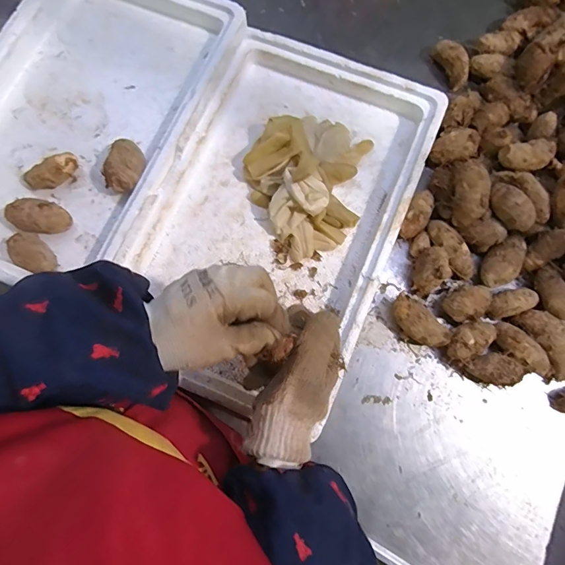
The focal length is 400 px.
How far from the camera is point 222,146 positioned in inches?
21.59

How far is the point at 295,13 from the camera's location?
2.047ft

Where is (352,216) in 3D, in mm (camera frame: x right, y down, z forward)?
(88, -82, 504)

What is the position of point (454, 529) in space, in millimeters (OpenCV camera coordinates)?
(197, 282, 462)

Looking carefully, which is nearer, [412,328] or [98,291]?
[98,291]

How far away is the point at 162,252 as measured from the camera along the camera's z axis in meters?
0.519

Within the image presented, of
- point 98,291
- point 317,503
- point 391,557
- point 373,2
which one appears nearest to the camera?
point 317,503

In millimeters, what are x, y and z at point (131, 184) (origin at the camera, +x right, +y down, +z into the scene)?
(-187, -122, 502)

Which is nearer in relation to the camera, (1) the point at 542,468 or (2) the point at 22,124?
(1) the point at 542,468

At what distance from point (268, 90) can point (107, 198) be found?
26.8 centimetres

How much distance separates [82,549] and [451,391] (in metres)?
0.432

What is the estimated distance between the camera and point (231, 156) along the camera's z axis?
545 mm

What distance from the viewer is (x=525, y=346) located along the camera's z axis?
0.469 m

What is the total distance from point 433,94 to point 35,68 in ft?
1.798

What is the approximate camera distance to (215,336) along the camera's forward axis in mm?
311

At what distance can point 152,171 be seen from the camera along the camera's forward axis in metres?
0.505

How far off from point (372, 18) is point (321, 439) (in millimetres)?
608

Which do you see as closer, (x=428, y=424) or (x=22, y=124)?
(x=428, y=424)

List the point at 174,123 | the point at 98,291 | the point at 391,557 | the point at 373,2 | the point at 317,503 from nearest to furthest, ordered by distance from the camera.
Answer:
the point at 317,503
the point at 98,291
the point at 391,557
the point at 174,123
the point at 373,2

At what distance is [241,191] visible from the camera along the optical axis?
0.534 metres

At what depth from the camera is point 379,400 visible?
48.9 centimetres

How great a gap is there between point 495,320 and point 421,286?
0.102m

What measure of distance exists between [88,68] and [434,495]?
2.365 ft
